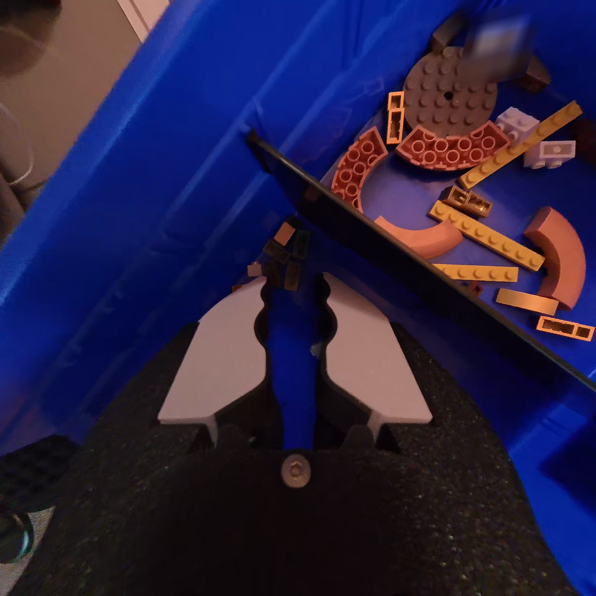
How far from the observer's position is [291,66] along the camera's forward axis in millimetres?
71

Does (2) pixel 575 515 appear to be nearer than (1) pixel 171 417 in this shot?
No

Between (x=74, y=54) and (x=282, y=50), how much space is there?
203mm

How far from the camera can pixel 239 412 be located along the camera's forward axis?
0.067 meters

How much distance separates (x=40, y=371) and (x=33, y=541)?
5.545 feet

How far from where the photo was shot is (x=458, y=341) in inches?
5.56

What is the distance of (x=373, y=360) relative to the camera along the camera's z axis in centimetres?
7.8

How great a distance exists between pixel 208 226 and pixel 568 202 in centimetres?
18.2

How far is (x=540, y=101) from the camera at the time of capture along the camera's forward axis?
0.131m

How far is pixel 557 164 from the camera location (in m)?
0.126

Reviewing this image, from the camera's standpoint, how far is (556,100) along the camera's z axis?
0.426ft

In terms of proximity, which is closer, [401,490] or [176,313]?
[401,490]

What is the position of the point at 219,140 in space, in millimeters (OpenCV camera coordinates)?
(-22, -44, 70)

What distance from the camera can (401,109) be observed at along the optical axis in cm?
12.9

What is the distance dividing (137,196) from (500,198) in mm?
169

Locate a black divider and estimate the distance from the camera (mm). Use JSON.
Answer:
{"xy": [403, 258], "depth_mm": 78}

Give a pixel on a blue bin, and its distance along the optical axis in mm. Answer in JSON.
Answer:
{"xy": [161, 193], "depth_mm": 67}

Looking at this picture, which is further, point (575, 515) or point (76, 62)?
point (76, 62)

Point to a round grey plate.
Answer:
(448,93)

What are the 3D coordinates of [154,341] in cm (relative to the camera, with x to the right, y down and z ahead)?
(-6.7, 2.0, 11.6)
